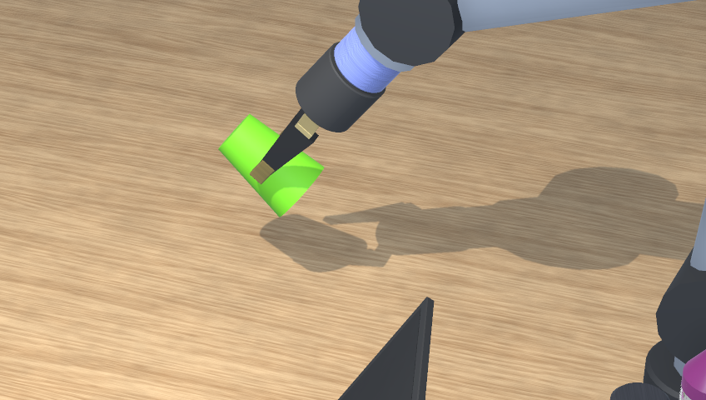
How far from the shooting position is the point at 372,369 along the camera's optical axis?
1.651 metres

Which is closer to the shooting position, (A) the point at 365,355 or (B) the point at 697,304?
(B) the point at 697,304

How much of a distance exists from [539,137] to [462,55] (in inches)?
9.85

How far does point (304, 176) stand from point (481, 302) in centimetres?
23.8

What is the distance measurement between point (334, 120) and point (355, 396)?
33.4cm

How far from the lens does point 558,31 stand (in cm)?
259.1

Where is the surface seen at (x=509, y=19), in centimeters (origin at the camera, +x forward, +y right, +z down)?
(172.9, 14.6, -16.9)

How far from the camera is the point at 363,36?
1.803 m

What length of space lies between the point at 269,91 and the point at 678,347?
32.08 inches

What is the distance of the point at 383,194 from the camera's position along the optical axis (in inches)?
85.79

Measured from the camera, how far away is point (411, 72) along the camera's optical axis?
2.467m

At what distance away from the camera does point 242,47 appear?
251.9 centimetres

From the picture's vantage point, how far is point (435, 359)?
1887 millimetres

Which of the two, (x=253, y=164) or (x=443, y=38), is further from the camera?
(x=253, y=164)

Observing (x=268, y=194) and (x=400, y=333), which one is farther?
(x=268, y=194)

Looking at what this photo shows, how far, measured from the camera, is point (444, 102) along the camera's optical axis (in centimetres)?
239.2

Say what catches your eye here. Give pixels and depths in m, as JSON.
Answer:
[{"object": "cup", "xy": [280, 182], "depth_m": 1.927}]

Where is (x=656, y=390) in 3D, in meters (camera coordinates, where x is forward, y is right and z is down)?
(1.620, 0.267, 0.167)
